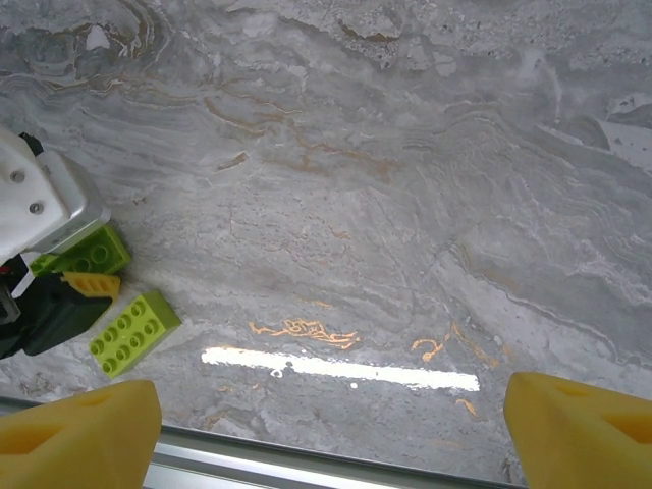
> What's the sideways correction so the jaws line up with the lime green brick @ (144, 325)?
12.7 cm left
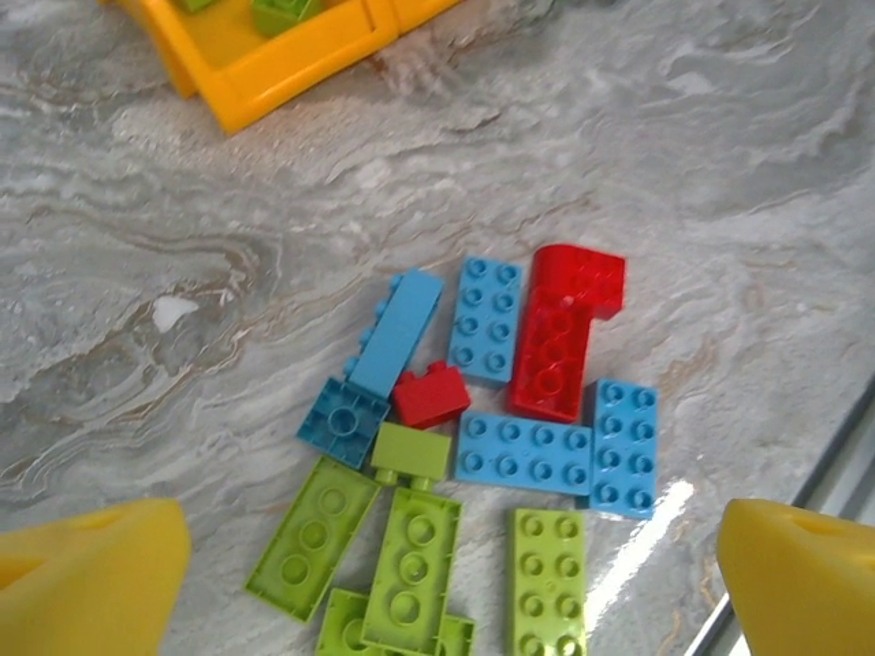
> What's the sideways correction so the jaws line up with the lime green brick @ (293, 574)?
6.7 cm left
